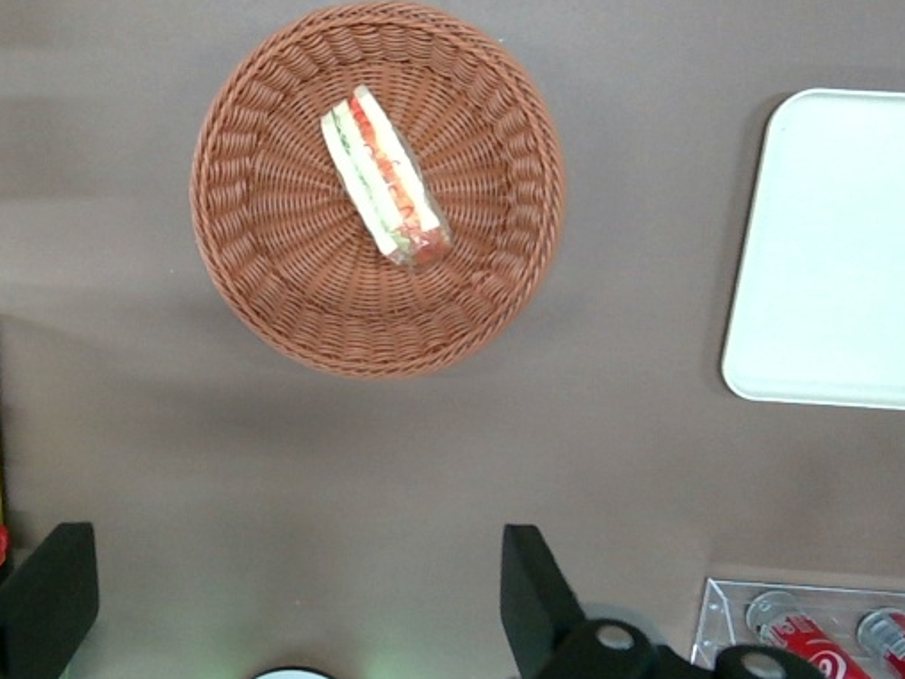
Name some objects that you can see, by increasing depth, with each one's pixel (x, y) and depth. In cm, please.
1. packaged bread: [380, 173], 49.4 cm
2. round wicker basket: [278, 234], 60.0 cm

